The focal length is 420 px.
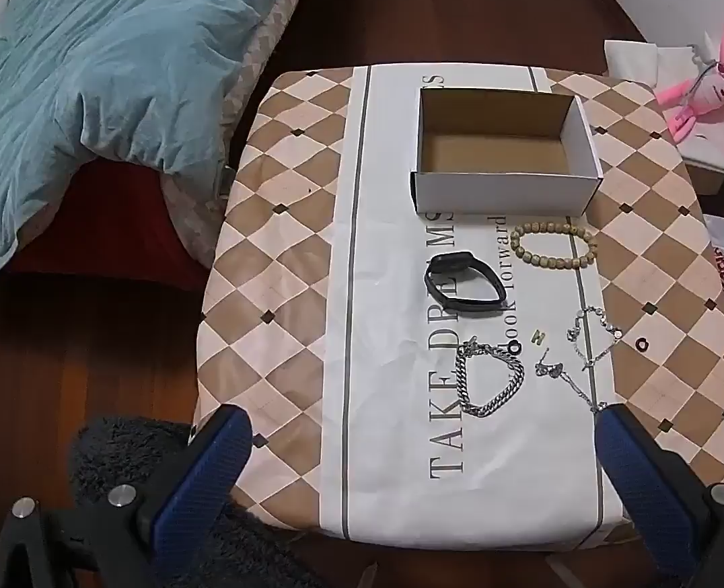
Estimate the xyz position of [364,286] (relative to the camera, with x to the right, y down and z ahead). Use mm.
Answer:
(2, -7, 405)

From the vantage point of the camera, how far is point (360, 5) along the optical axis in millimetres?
1335

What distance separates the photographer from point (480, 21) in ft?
3.96

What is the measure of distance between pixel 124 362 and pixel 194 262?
19.80 inches

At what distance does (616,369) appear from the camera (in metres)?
0.33

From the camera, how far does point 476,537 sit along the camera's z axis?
30.5 centimetres

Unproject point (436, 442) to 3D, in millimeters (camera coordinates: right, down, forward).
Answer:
(62, 130, 340)

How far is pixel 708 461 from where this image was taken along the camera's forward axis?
0.904ft

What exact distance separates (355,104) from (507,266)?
292 mm

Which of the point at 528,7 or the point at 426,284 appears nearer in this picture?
the point at 426,284

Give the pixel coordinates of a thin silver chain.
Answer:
(592, 341)

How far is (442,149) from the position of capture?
450mm

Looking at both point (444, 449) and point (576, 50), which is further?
point (576, 50)

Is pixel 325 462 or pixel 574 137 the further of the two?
pixel 574 137

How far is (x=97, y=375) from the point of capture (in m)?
0.93

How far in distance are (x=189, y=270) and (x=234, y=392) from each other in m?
0.34

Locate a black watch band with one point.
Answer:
[464,282]

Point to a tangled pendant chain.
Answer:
(560, 373)

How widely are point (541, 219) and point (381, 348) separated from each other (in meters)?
0.21

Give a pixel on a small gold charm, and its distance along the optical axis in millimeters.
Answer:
(538, 338), 357 millimeters

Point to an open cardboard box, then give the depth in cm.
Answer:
[504, 149], 43.8 cm

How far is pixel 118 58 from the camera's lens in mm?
405

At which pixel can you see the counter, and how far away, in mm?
[299,247], 431 mm
